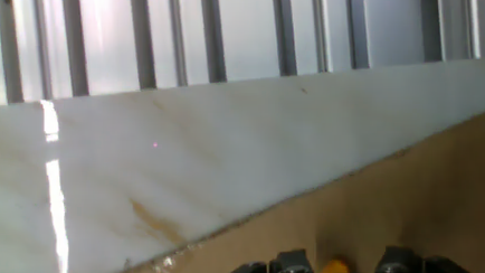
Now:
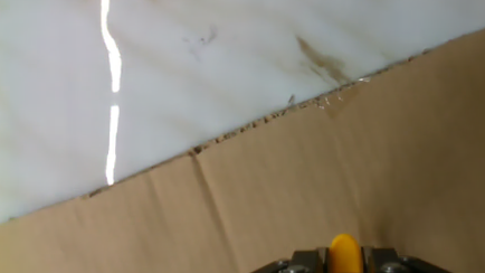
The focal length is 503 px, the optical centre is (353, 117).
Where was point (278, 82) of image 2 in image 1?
[114, 245]
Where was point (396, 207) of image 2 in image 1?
out of view
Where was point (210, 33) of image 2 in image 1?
[43, 196]
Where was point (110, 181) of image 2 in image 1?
out of view
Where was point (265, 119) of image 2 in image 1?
out of view
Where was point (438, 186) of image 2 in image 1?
out of view
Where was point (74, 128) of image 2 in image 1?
out of view
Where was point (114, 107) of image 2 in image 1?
out of view
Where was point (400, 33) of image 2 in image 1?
[234, 194]
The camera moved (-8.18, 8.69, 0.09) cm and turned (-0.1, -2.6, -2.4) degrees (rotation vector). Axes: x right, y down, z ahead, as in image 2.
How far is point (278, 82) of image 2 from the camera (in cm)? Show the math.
In image 1: (114, 245)
Lens distortion: small
With the camera's turn undone = (114, 245) rotated by (0.1, 2.6, 2.4) degrees = (137, 232)
Shift in y = 232 - 82 = 150 px
Pixels from centre = 232 - 117 = 115 px
Depth = (focal length * move down - pixels from centre * move ahead) / shift = (503 * 8.69 - 115 * 0.09) / 150 = (4371.07 - 10.35) / 150 = 4360.72 / 150 = 29.1 cm
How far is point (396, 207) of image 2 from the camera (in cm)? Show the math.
In image 1: out of view, so can't triangulate
Depth ~ 28.1 cm
